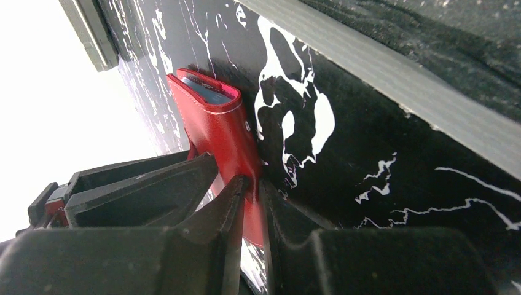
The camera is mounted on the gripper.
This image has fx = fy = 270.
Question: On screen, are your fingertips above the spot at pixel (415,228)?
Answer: Yes.

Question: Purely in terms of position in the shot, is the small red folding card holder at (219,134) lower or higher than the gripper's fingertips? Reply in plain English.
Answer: The small red folding card holder at (219,134) is higher in the shot.

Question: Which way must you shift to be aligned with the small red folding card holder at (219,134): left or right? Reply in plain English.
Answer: The small red folding card holder at (219,134)? left.

